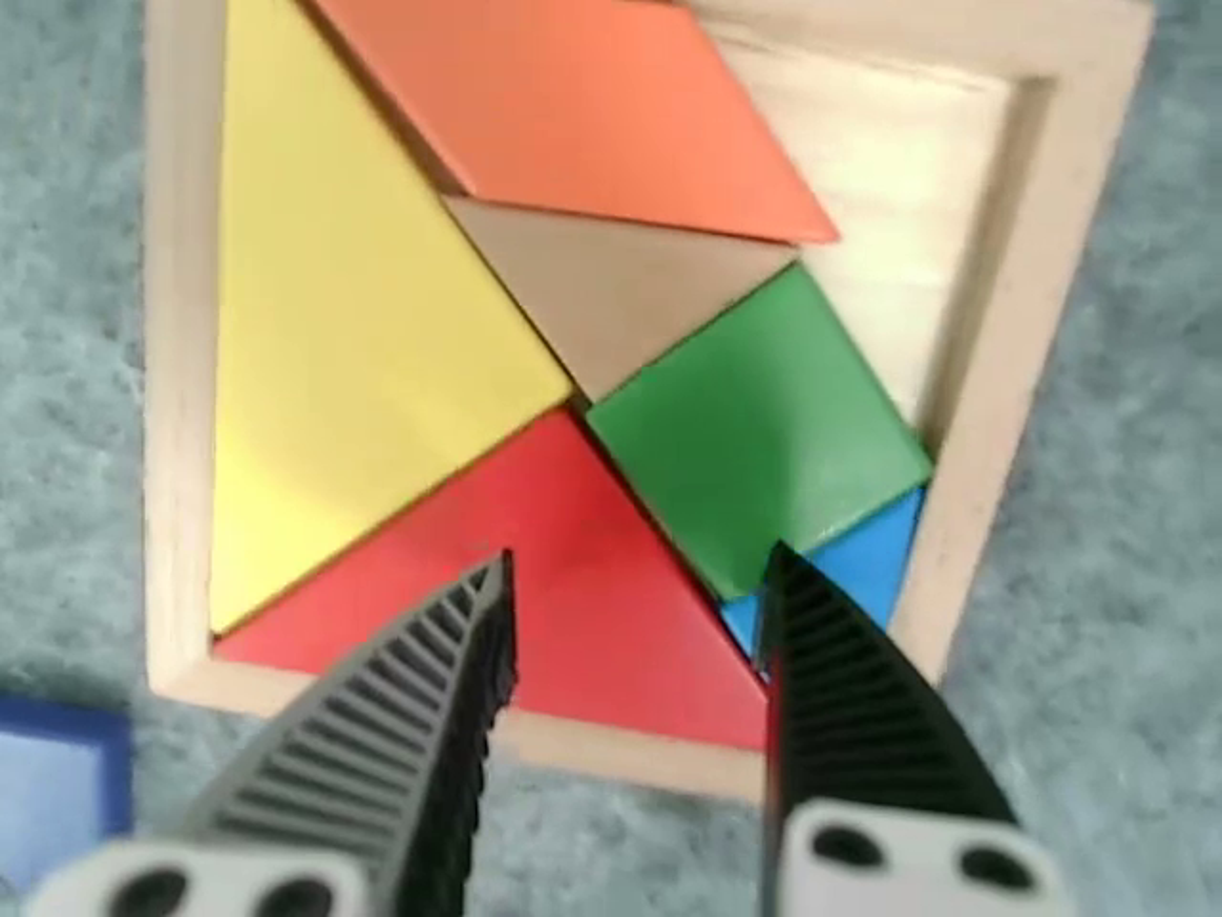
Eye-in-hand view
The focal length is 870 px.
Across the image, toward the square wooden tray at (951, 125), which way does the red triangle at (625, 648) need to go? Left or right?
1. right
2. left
1

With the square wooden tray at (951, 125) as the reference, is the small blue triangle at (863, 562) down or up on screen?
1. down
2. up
1

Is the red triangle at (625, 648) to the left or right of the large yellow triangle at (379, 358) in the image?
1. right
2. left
1

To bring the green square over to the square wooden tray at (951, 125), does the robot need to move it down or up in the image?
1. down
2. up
2

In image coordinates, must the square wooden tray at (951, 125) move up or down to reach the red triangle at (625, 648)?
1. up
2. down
2

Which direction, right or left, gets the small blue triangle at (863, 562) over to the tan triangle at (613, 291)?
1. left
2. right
1

